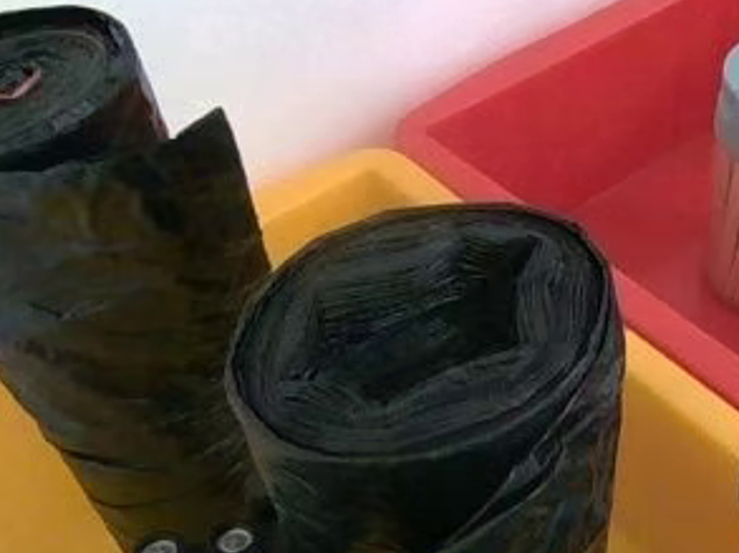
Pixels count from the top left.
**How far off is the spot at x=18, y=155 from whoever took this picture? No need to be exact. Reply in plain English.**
The distance between the lens and the spot at x=18, y=155 is 0.16m.

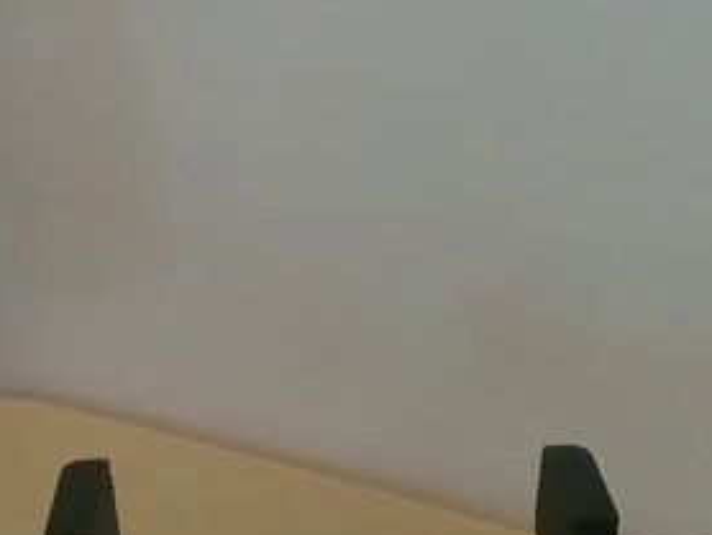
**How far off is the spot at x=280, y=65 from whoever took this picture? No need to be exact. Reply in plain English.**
The distance between the lens and the spot at x=280, y=65 is 0.27m.

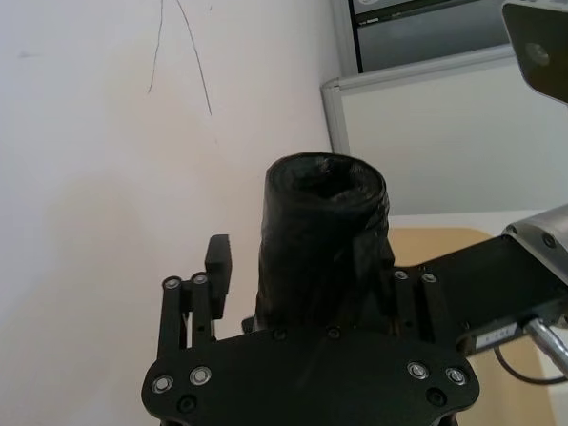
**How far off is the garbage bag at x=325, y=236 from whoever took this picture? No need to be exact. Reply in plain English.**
The distance between the lens and the garbage bag at x=325, y=236 is 0.13m.

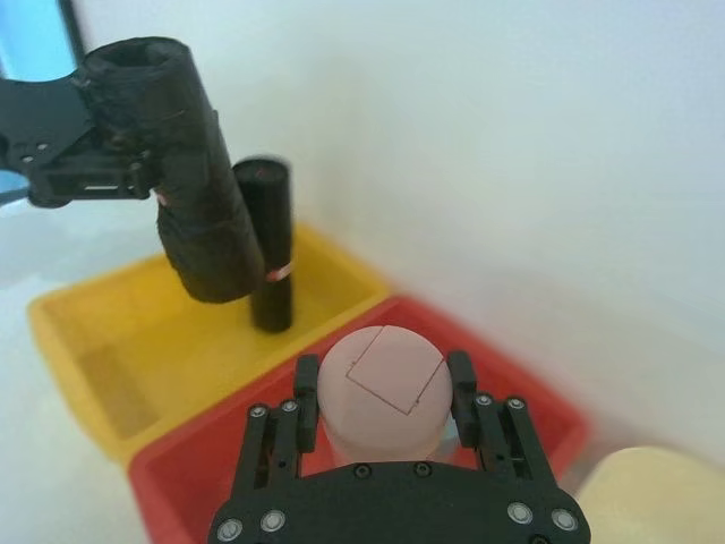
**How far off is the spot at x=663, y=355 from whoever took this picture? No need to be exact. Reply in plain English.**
The distance between the lens and the spot at x=663, y=355 is 0.26m.

